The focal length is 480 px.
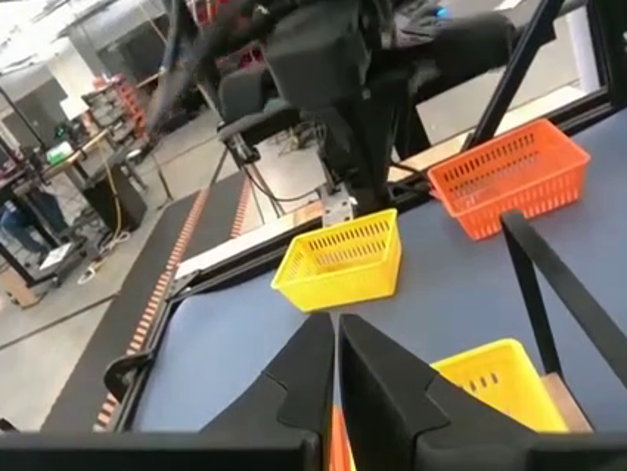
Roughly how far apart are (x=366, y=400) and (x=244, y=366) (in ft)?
1.703

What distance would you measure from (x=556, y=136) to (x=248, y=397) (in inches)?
23.42

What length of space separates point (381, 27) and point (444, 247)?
0.354 meters

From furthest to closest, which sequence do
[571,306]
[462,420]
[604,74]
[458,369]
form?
[604,74] > [458,369] > [571,306] > [462,420]

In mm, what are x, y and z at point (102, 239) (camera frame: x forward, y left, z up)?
(3773, 1705, -36)

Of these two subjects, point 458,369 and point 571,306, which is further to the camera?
point 458,369

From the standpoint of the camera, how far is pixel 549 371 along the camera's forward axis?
1.113ft

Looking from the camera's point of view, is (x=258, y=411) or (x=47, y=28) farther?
(x=47, y=28)

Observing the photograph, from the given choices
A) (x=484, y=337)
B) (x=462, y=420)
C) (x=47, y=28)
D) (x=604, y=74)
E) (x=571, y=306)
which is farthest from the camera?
(x=47, y=28)

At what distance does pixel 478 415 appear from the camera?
62 mm

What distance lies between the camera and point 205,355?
63.0 cm

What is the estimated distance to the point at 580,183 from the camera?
1.740ft

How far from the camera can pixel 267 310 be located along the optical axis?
2.135ft

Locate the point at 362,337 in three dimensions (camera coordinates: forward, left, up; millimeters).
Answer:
(90, -9, -19)

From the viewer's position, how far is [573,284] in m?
0.207

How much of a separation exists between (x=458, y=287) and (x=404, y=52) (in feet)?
0.967

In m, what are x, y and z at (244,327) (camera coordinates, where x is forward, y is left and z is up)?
(0.645, 0.095, -0.125)

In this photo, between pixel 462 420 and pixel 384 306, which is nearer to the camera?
pixel 462 420

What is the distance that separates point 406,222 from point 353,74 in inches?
17.36

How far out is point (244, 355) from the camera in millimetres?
591

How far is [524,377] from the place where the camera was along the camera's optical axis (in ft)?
0.990

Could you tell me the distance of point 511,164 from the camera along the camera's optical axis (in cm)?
62.1
